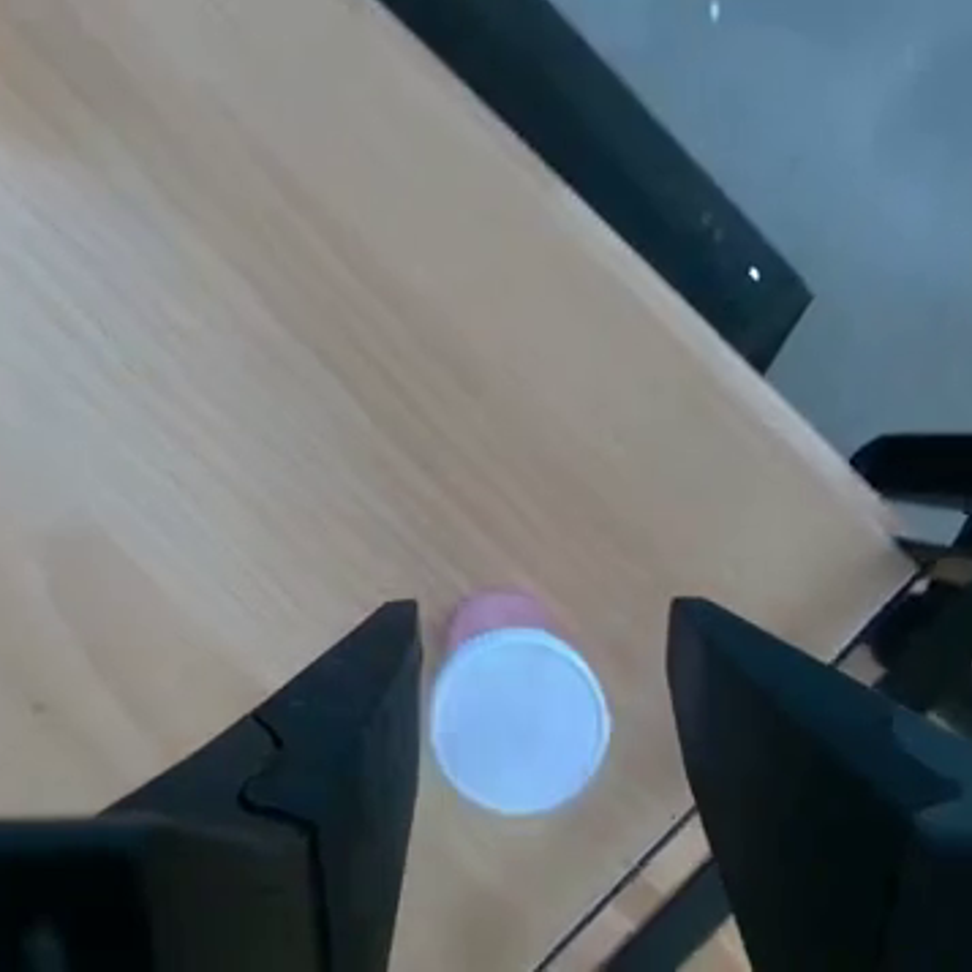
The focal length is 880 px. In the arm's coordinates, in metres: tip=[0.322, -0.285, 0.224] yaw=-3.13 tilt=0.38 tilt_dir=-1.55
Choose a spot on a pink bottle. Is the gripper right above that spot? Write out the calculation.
Pink bottle: at (515, 714)
Spot straight below the gripper: (525, 577)
Error right in the image: about -0.005 m
Error up in the image: about -0.015 m
Image right, in the arm's axes = (cos(yaw), sin(yaw)) = (cos(-3.13), sin(-3.13)) = (-1.000, -0.012)
Image up, in the arm's axes = (-sin(yaw), cos(yaw)) = (0.012, -1.000)
Move = error right * image right + error up * image up = -0.005 * (-1.000, -0.012) + (-0.015) * (0.012, -1.000) = (0.005, 0.015) m
New position = tip + move = (0.322, -0.285) + (0.005, 0.015) = (0.327, -0.270) m
Length of the move = sqrt(0.005^2 + 0.015^2) = 0.016 m
Lined up (within 0.02 m)? 0.016 < 0.02, so yes
